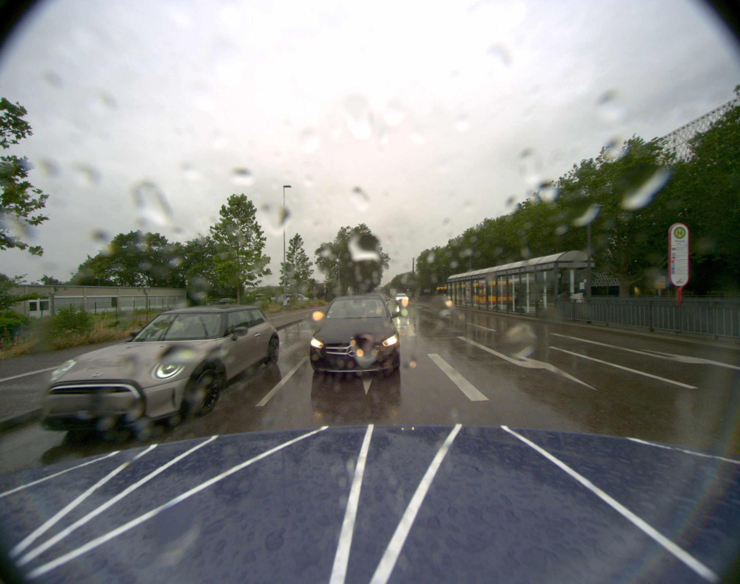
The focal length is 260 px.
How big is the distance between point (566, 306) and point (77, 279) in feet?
278

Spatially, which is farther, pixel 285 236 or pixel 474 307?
pixel 285 236

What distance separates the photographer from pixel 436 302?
32.9 m

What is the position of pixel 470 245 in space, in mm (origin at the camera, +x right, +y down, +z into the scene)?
(22756, -11488, 59978)

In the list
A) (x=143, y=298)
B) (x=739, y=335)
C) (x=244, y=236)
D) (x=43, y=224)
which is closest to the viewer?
(x=739, y=335)

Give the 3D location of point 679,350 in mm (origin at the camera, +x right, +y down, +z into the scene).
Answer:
(7674, 1375, 6480)

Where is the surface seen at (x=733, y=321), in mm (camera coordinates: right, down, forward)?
(8374, 606, 6007)

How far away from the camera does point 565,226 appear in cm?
3333

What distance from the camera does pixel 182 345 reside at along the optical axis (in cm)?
409

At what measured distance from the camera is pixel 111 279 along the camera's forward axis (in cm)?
5916

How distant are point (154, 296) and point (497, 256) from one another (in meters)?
64.6

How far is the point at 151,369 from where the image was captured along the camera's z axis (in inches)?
125

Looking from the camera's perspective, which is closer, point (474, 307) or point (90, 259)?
point (474, 307)

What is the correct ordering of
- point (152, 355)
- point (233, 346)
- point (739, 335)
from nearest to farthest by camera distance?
point (152, 355), point (233, 346), point (739, 335)

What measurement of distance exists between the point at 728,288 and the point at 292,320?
55375 mm

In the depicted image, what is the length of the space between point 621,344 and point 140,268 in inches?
2884

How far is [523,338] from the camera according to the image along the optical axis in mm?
14378

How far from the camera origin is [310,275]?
3103 cm

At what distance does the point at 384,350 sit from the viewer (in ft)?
16.3

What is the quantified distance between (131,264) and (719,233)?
88615 mm

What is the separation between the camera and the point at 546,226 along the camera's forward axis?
3689 cm

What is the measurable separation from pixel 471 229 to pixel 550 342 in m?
57.7
